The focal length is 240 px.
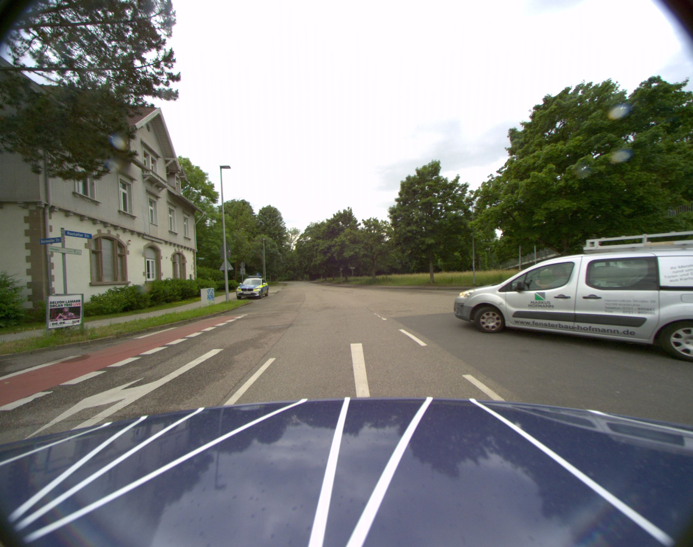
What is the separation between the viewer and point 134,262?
51.1ft

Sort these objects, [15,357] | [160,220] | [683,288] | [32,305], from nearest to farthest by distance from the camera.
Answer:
[683,288] < [15,357] < [32,305] < [160,220]

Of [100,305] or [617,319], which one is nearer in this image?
[617,319]

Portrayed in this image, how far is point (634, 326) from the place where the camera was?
3895mm

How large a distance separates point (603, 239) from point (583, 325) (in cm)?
1735

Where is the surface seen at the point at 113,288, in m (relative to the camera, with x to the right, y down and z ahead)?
(-13.14, 0.66, 13.64)

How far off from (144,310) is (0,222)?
5830 mm

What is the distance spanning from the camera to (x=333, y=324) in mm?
8105

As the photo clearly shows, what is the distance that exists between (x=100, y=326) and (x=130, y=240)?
8606 millimetres

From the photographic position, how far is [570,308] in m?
4.47

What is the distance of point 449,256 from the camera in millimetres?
23635

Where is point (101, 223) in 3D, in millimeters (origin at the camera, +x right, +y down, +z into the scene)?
(-12976, -2747, 12802)

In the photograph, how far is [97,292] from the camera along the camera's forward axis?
12483 mm

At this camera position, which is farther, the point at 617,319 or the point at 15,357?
the point at 15,357

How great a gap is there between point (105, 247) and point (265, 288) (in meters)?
9.87

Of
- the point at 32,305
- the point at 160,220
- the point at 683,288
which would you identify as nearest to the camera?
the point at 683,288

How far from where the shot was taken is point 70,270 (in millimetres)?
11066

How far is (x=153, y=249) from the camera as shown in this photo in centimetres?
1808

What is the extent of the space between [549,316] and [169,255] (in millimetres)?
24503

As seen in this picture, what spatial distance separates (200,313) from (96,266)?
7.12m

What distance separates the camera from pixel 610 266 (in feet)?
13.7

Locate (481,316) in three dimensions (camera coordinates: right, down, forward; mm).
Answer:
(3143, 937, 5707)
